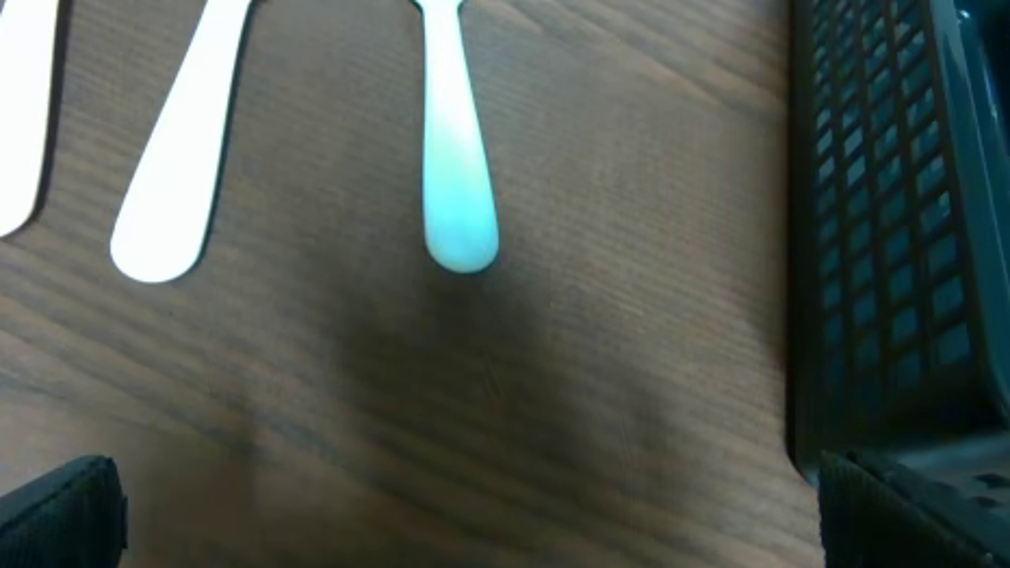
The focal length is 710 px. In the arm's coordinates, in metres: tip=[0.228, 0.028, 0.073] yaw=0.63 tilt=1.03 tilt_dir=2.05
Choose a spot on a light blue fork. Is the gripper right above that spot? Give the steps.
Light blue fork: at (449, 126)
Spot straight below the gripper: (387, 562)
Gap right in the picture ≈ 0.009 m
Gap up in the picture ≈ 0.133 m
Picture right, in the arm's axes = (cos(yaw), sin(yaw)) = (cos(0.63), sin(0.63)) = (0.808, 0.589)
Picture up, in the arm's axes = (-sin(yaw), cos(yaw)) = (-0.589, 0.808)
Move = gap right × picture right + gap up × picture up = 0.009 × (0.808, 0.589) + 0.133 × (-0.589, 0.808) = (-0.071, 0.113) m
Goal = tip + move = (0.228, 0.028) + (-0.071, 0.113) = (0.157, 0.141) m
Distance to move = √((-0.071)² + 0.113²) = 0.133 m
Lined up (within 0.02 m)? 0.133 ≥ 0.02, so no
